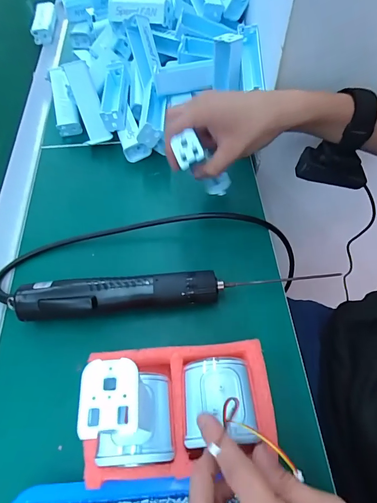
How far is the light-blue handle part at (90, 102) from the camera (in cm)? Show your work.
Edges: (73, 61), (102, 142)
True size parallel to the image plane ≈ 11.4 cm
Apparent size = √((102 − 73)² + (142 − 61)²) = 86 px
Focal length ≈ 330 px
Depth = focal length × true size ÷ apparent size = 330 × 11.4 ÷ 86 = 43.7 cm
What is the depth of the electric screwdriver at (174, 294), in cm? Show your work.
Edges: (10, 298), (339, 276)
True size parallel to the image plane ≈ 33.6 cm
Apparent size = √((339 − 10)² + (298 − 276)²) = 330 px
Depth = focal length × true size ÷ apparent size = 330 × 33.6 ÷ 330 = 33.6 cm
